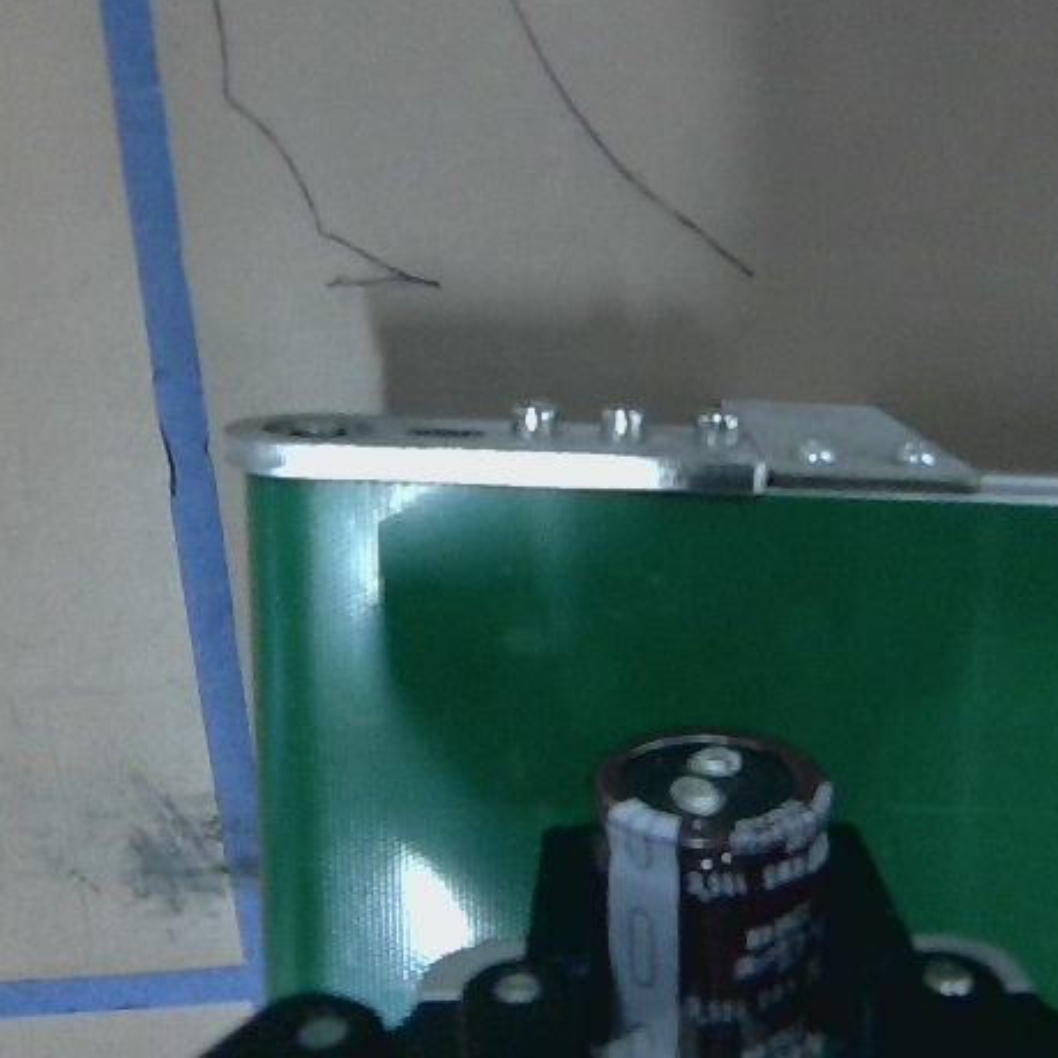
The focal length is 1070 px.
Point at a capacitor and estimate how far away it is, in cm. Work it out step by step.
Pixel: (713, 817)
Opposite edges: (607, 893), (826, 893)
Apparent size = 826 − 607 = 219 px
Actual size ≈ 2.7 cm
Distance from the camera = focal length × actual size / apparent size = 1070 × 2.7 / 219 = 13.2 cm
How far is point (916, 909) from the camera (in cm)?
17.6
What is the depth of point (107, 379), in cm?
22.5
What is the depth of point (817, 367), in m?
0.227
